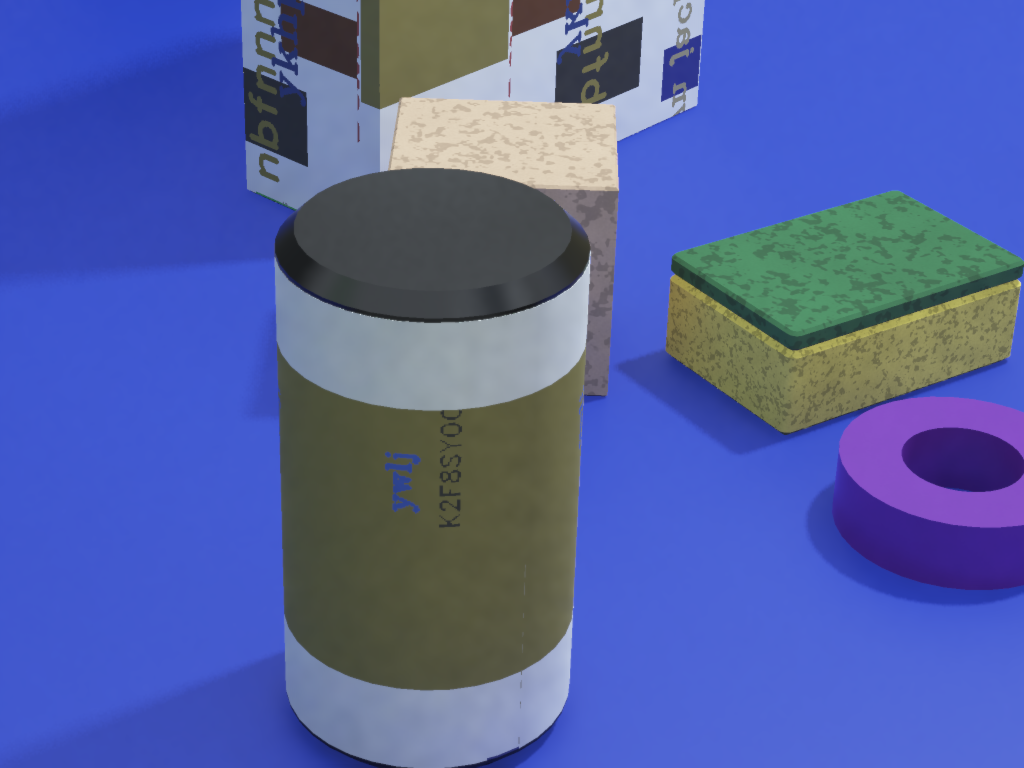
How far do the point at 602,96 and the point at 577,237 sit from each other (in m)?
0.328

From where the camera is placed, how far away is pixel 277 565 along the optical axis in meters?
0.590

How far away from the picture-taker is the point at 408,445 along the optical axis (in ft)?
1.552

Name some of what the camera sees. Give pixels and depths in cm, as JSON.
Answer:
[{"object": "sponge", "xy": [841, 309], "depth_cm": 64.6}]

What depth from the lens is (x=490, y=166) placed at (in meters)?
0.644

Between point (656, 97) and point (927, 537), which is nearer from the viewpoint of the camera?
point (927, 537)

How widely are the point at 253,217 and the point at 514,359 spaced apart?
0.310m

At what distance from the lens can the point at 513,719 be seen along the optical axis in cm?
51.6

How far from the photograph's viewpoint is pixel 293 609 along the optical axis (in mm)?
516

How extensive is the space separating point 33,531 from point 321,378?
0.157m

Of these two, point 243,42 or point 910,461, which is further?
point 243,42

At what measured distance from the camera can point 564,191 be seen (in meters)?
0.635

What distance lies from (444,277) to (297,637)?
100mm

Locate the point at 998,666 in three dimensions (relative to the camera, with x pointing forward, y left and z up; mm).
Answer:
(561, -117, -68)

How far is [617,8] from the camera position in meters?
0.794

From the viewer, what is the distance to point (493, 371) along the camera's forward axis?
1.533 ft

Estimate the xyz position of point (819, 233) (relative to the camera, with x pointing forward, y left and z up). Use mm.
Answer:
(687, -91, 44)

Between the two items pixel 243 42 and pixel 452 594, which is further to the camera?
pixel 243 42
